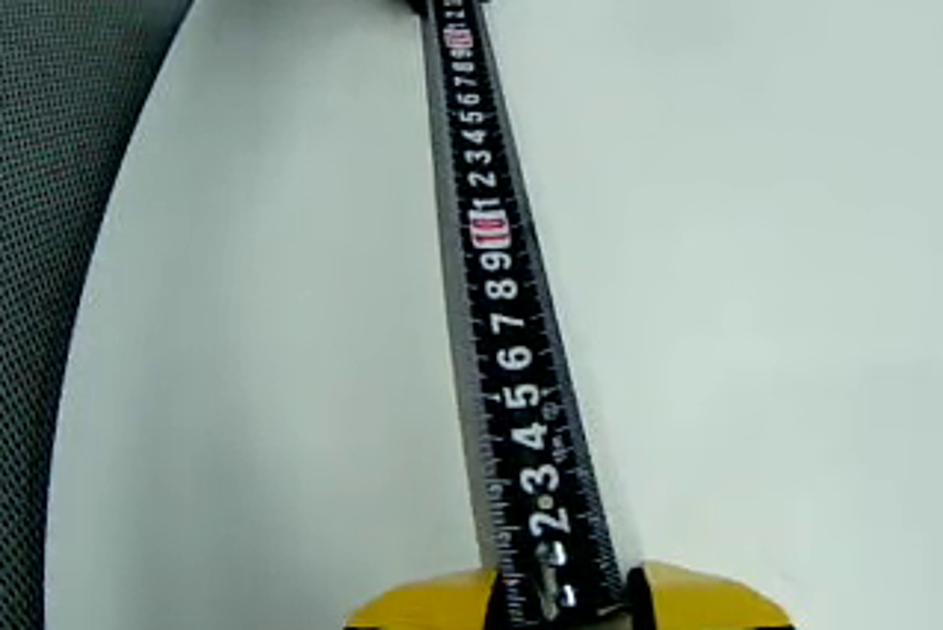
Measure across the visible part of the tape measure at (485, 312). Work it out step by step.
Actual span ≈ 2.6 cm
Edges: (450, 321), (550, 297)
Apparent span = √((550 − 450)² + (321 − 297)²) = 103 px
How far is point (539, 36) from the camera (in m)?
0.24
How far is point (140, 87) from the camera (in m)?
0.27
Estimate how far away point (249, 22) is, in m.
0.27
